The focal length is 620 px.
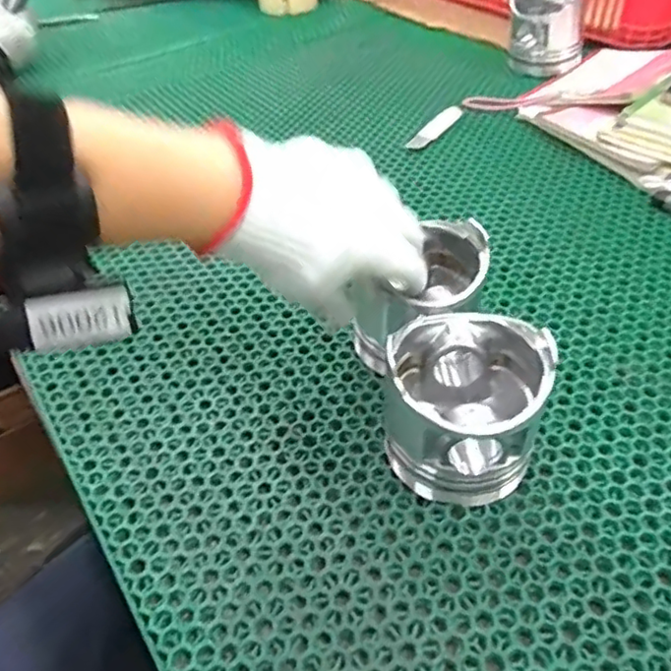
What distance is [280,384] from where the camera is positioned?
1.454 feet

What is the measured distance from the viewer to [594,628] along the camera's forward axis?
0.32 m

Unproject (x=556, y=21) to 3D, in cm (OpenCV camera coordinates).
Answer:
(26.6, -37.9, 73.9)

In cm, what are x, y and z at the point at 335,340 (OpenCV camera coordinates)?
(0.0, 0.4, 46.9)

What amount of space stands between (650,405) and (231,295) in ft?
1.06

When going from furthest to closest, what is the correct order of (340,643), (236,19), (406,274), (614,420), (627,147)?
(236,19), (627,147), (614,420), (406,274), (340,643)

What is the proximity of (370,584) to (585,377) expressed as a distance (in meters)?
0.21

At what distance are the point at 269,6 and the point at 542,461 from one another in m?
0.90

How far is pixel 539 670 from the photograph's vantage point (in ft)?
1.00

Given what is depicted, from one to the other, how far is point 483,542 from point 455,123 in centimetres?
50.1

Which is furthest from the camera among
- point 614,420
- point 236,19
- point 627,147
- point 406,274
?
point 236,19

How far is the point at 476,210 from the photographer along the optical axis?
580 mm

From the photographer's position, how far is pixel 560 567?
339 mm

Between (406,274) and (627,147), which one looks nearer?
(406,274)

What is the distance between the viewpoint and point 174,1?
1045mm

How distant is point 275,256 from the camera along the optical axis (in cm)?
30.1

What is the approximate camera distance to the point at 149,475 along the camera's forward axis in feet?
1.30

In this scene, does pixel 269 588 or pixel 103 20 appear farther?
pixel 103 20

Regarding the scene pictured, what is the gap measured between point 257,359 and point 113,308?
0.20 metres

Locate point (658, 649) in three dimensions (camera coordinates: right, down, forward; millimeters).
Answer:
(159, 155, 307)

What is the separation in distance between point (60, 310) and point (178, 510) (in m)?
0.17

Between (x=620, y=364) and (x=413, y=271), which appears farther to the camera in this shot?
(x=620, y=364)

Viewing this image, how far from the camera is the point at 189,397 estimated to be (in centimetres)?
44.1
